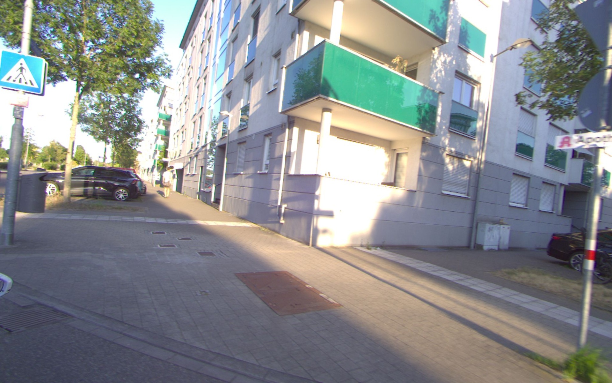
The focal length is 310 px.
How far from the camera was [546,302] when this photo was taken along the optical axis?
5.63m

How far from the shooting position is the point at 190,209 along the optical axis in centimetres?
1478

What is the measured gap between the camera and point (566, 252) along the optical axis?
10.1 meters

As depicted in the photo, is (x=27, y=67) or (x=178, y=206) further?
(x=178, y=206)

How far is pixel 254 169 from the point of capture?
12.2m

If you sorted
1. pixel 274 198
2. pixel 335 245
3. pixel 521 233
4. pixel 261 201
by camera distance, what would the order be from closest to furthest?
pixel 335 245
pixel 274 198
pixel 261 201
pixel 521 233

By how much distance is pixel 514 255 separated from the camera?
11.7 m

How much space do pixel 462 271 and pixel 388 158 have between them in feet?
16.6

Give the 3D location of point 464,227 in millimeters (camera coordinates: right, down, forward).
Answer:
(5919, 980, 11812)

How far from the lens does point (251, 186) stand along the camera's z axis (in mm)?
12212

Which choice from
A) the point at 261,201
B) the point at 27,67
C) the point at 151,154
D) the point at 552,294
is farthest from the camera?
the point at 151,154

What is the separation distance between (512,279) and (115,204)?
14.4 metres

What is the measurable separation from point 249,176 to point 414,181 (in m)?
6.27

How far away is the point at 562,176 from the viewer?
53.7 feet

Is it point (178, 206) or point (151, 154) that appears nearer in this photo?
point (178, 206)

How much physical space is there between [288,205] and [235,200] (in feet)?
17.9

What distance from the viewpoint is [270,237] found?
29.6ft

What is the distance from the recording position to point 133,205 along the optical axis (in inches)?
550

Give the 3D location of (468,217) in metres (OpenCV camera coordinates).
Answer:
(6.09, 0.63, 11.87)

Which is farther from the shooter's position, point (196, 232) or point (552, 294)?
point (196, 232)

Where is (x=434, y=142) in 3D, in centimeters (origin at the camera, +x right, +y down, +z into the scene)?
(424, -185, 1047)

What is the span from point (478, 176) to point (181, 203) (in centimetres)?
1498

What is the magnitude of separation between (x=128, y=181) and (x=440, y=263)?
14.0m
